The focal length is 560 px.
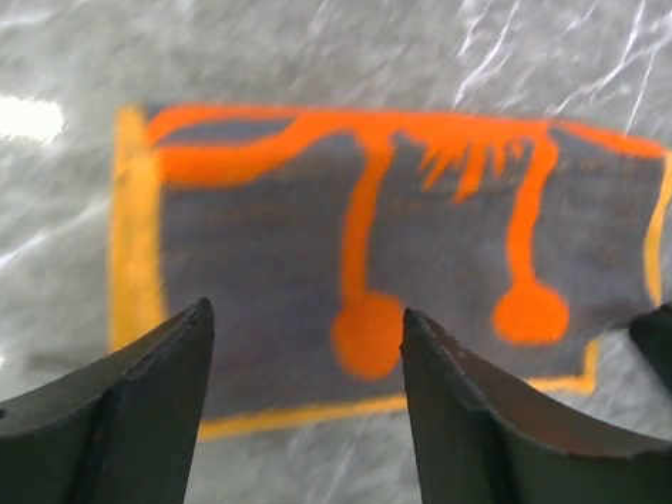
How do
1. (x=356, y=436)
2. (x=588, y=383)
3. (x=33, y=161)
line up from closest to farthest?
(x=33, y=161), (x=356, y=436), (x=588, y=383)

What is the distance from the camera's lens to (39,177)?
0.199 metres

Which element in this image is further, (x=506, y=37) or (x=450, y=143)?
(x=506, y=37)

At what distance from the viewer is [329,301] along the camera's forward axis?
23.1 cm

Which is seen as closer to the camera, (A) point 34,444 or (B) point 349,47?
(A) point 34,444

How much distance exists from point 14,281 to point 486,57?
0.226 metres

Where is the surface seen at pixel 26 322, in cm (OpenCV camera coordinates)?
(-11.5, 2.6, 20.3)

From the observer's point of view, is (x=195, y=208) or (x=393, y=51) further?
(x=393, y=51)

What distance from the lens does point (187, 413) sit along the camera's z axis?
126 millimetres

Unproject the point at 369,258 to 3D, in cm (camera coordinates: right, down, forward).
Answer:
(1.4, 0.3, 23.5)

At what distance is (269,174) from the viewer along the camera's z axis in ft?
0.692

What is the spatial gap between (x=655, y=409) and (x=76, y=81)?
36.7 centimetres

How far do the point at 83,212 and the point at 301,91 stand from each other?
0.326 ft

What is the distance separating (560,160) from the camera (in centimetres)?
26.1

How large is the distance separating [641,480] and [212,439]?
218mm

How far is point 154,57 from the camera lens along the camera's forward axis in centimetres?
21.0

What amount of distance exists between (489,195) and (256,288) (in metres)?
0.112

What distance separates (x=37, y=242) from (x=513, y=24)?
234 millimetres

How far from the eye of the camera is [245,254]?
0.694 feet

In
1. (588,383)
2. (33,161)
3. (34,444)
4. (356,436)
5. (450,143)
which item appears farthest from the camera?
(588,383)

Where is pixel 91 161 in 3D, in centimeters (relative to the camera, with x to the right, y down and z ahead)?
(-9.1, -3.4, 20.6)

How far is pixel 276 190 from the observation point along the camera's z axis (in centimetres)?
21.2

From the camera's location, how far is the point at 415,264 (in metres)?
0.245
